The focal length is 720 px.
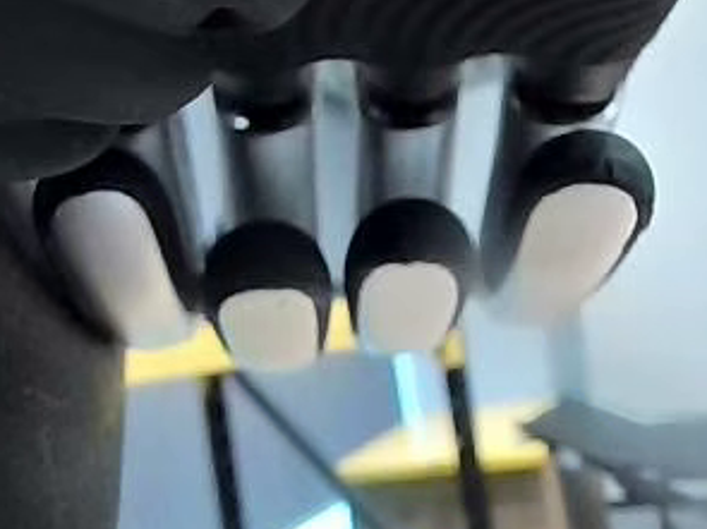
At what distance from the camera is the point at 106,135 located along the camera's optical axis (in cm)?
7.7

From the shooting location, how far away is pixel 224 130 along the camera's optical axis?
0.344 ft

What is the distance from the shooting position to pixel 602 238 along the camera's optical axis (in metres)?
0.101

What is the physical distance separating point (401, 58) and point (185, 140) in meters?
0.032

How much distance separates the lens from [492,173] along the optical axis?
10.8 cm

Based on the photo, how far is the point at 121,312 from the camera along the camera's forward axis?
0.097 m

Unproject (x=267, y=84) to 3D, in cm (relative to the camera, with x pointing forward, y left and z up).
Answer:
(9.9, 1.2, 2.4)

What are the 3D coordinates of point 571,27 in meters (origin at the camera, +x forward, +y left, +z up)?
(0.085, -0.024, 0.025)

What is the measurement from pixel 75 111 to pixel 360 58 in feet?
0.127

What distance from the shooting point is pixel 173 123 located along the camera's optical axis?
0.096m

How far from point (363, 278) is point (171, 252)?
1.17 inches

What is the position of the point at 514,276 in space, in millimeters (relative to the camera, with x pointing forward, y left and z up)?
(107, -23, -2)

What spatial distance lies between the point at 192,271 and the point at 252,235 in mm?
11

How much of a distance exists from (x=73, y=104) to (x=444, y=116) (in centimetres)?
6.1

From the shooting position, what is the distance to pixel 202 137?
0.110 m

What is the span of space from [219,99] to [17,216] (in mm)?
33

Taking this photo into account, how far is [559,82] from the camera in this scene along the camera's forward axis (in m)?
0.093

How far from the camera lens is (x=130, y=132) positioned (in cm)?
8.9
